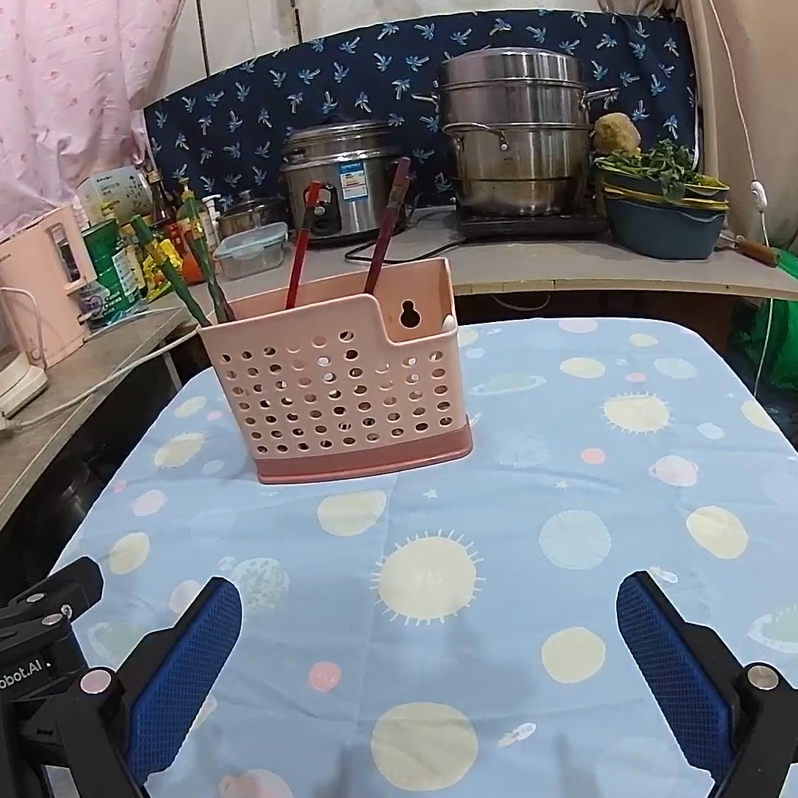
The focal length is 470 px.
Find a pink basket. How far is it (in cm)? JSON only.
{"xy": [342, 386], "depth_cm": 32.5}
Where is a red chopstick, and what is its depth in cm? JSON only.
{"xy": [313, 189], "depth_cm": 29.6}
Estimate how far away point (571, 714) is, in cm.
20.2
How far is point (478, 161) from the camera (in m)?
0.694
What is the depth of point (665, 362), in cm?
45.0
